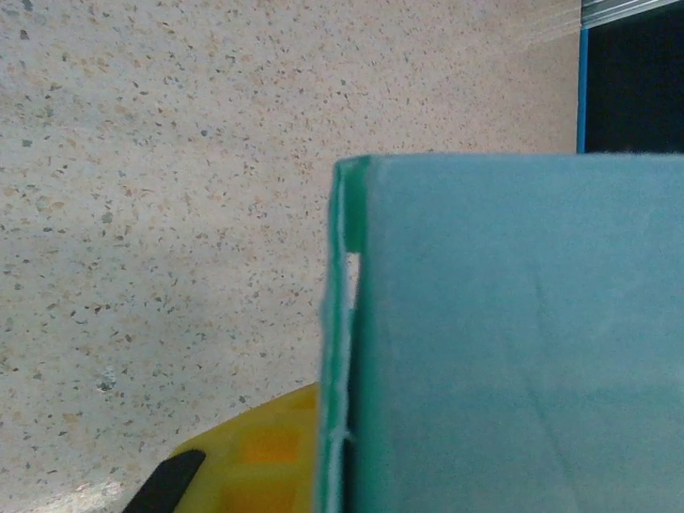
**Question:** For this image, determine the depth of point (154, 40).
[1] 1137 mm
[2] 189 mm
[3] 344 mm
[4] 625 mm
**Answer:** 2

**Question:** For this image, determine the depth of point (487, 283).
[1] 32 mm
[2] 60 mm
[3] 112 mm
[4] 17 mm
**Answer:** 2

**Question:** For this image, determine the depth of point (378, 57).
[1] 197 mm
[2] 300 mm
**Answer:** 2

**Question:** For this image, determine the depth of point (5, 389).
[1] 156 mm
[2] 83 mm
[3] 44 mm
**Answer:** 1

**Question:** For this image, determine the depth of point (159, 375).
[1] 70 mm
[2] 197 mm
[3] 117 mm
[4] 332 mm
**Answer:** 2

**Question:** For this image, determine the depth of point (404, 372).
[1] 165 mm
[2] 32 mm
[3] 96 mm
[4] 56 mm
**Answer:** 4

**Question:** Is point (608, 135) more than 300 mm from where the picture was taken?
[1] No
[2] Yes
**Answer:** 2

